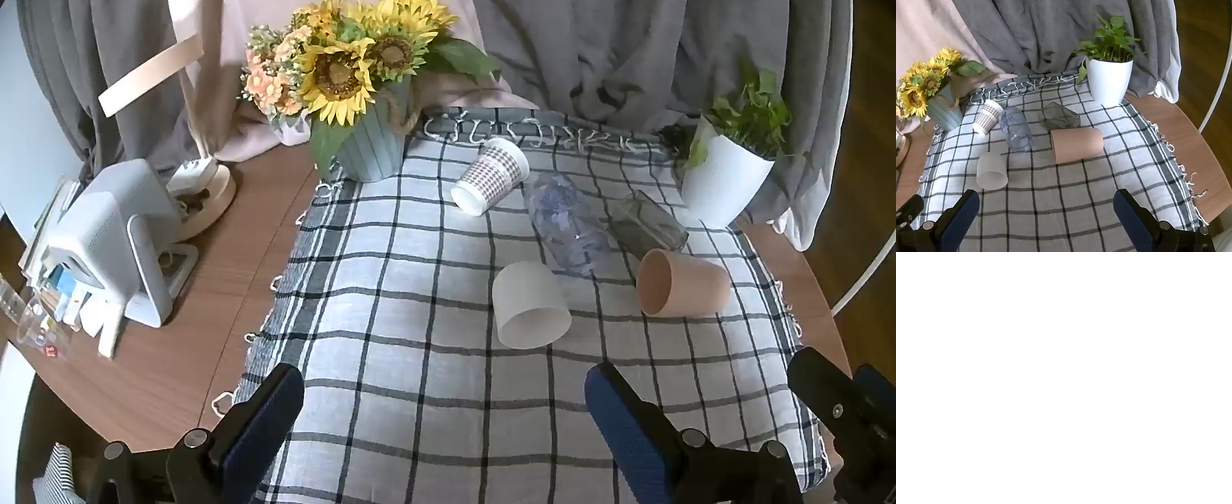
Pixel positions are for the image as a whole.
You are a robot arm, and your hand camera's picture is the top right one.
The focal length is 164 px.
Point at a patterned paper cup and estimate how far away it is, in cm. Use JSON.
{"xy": [987, 117], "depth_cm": 45.2}
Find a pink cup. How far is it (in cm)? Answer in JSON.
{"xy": [1076, 144], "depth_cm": 32.9}
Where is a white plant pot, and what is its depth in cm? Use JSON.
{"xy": [1109, 81], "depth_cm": 40.1}
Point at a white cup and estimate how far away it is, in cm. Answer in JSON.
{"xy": [992, 170], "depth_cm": 31.1}
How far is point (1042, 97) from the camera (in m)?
0.56
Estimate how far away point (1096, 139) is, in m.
0.33
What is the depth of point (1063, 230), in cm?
27.4
